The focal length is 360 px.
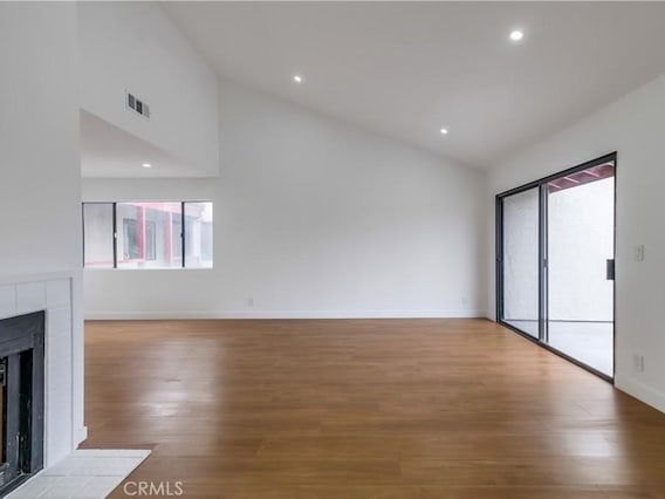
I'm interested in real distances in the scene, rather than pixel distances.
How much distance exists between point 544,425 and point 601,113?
8.99 ft

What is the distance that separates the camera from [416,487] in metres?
1.85

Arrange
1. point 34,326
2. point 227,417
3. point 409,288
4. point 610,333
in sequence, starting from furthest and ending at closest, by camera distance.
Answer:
point 409,288 → point 610,333 → point 227,417 → point 34,326

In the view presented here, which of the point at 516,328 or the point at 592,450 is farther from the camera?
the point at 516,328

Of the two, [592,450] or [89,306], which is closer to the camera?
[592,450]

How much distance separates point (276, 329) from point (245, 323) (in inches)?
28.0

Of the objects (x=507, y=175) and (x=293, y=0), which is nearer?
(x=293, y=0)

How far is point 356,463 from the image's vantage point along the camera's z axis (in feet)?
6.78

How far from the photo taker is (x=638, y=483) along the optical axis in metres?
1.83

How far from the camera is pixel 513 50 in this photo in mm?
2890

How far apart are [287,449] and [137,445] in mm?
969

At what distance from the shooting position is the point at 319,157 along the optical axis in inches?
242

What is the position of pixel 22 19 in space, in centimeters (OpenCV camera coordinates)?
(-164, -122, 199)

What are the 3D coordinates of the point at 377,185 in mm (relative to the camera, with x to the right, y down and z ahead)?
(771, -1084, 6118)

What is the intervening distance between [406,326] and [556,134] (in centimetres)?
324

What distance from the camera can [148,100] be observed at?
3954mm

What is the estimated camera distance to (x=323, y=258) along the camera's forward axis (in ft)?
20.2

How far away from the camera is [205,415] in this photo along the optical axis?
272 cm

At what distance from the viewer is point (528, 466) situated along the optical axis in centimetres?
199

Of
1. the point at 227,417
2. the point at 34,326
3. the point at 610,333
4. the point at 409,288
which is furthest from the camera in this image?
the point at 409,288

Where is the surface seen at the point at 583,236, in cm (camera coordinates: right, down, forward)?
(310, -17, 435)

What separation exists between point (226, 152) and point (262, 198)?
3.17 ft

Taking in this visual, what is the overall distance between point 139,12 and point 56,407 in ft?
12.3
